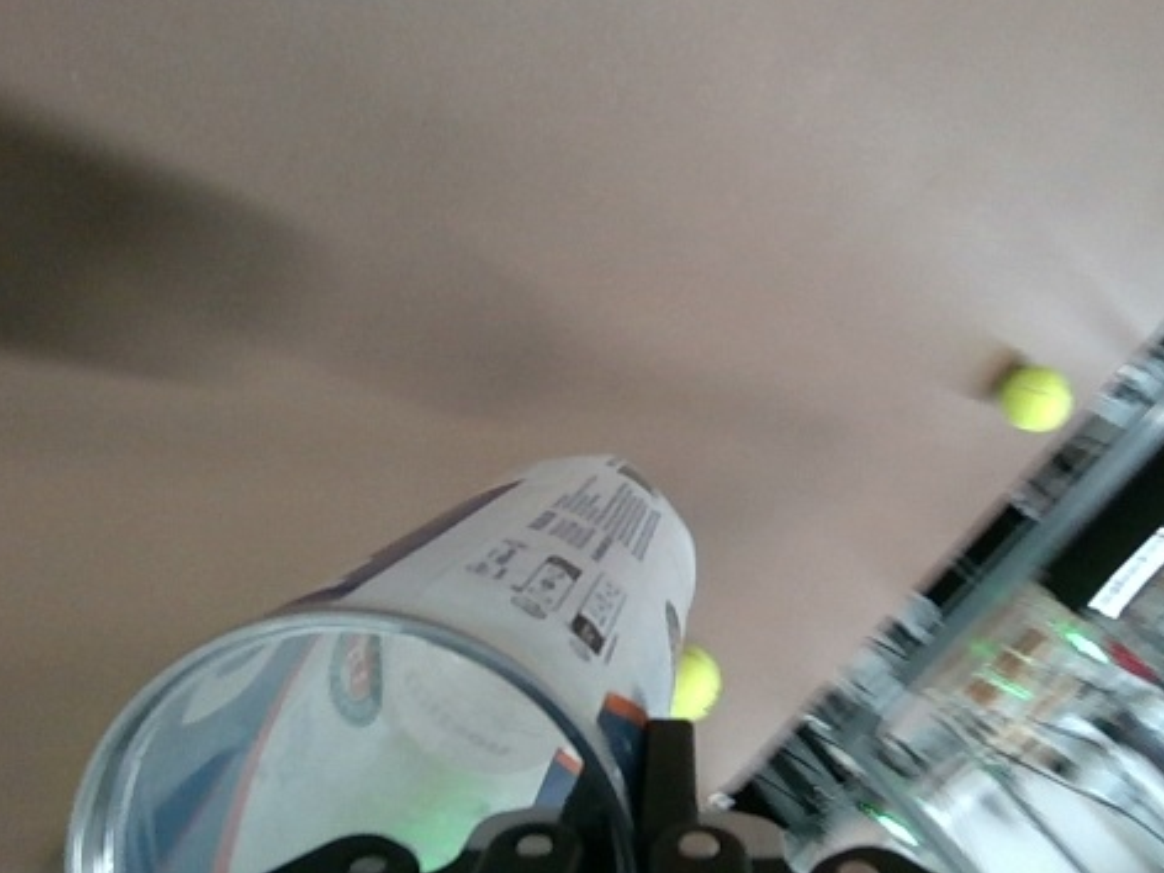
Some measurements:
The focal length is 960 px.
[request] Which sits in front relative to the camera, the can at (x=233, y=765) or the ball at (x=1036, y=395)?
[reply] the can
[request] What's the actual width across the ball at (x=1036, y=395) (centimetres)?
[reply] 6.7 centimetres
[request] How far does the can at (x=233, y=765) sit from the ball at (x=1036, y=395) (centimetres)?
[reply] 85.6 centimetres
